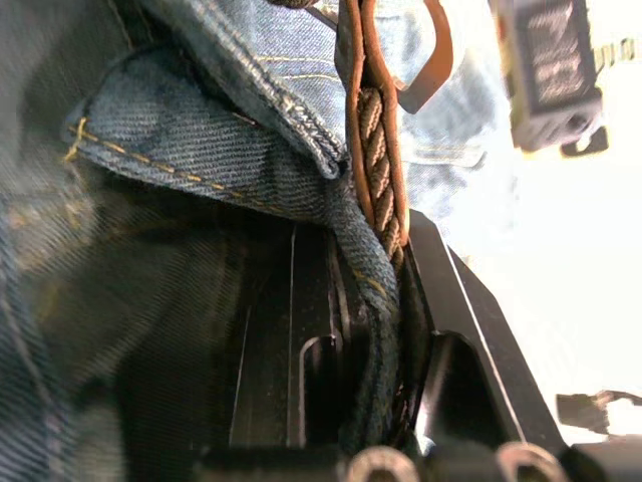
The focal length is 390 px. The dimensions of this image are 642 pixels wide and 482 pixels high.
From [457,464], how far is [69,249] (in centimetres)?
7.1

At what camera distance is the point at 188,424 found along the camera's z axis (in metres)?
0.074

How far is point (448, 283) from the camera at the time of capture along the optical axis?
0.206 feet

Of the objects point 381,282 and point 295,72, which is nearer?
point 381,282

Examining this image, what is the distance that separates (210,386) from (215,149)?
4.6 cm

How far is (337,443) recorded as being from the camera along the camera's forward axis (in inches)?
2.55

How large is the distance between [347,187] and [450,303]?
26mm

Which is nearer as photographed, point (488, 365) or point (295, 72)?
point (488, 365)

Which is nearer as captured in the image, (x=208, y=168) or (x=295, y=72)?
(x=208, y=168)

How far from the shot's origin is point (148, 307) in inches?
3.02

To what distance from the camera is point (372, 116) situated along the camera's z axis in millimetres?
62

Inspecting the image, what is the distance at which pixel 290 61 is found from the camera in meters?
0.108

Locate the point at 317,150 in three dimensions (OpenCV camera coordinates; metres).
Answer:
(-0.001, -0.015, 0.069)

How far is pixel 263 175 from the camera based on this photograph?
7.5 cm

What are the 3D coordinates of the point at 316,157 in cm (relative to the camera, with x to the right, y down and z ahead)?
(-0.1, -1.4, 7.0)

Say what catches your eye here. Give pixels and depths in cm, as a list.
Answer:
- belt (376, 151): 6.3 cm

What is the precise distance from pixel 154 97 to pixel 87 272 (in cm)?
3.5

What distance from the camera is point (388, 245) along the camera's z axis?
2.59 inches
